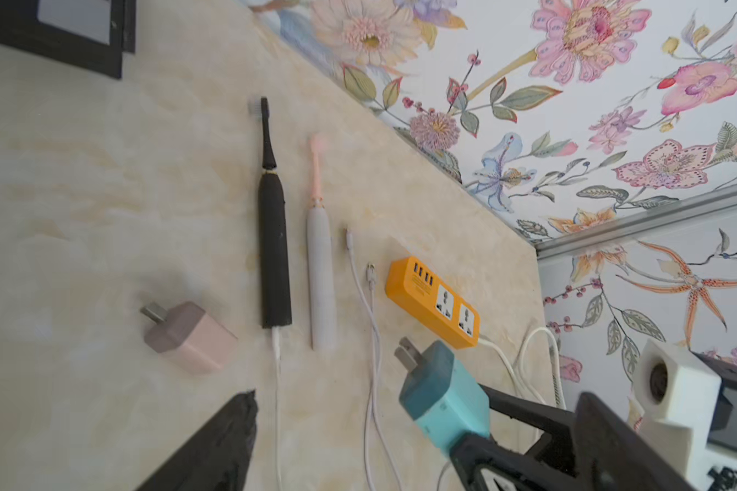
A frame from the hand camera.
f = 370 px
Question: Range to the black toothbrush at (274, 239)? Say it as you would aloud.
Answer: thirty-four centimetres

Question: Now find how far the white toothbrush at (321, 279) is from the orange power strip at (431, 300). Say it as you would aloud.
Answer: sixteen centimetres

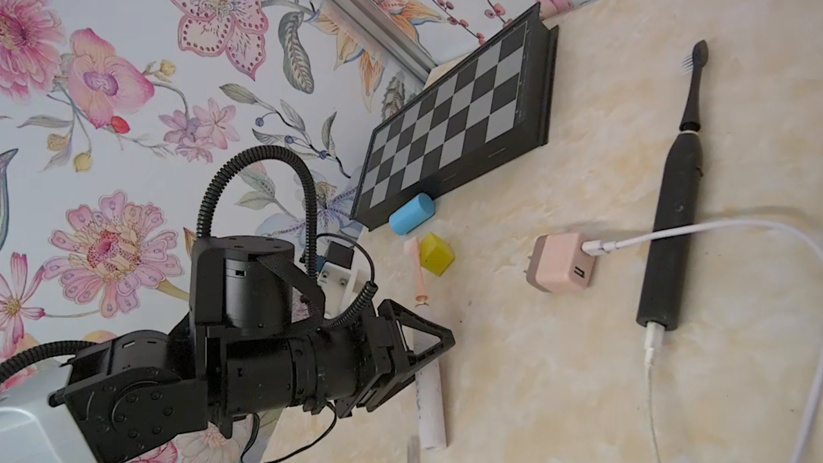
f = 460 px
Question: Range to the pink adapter? Say it as you would aloud.
Answer: thirty-six centimetres

Question: Now find how far the black toothbrush at (671, 203) is from the pink adapter at (559, 260). Say it as you would aloud.
Answer: eight centimetres

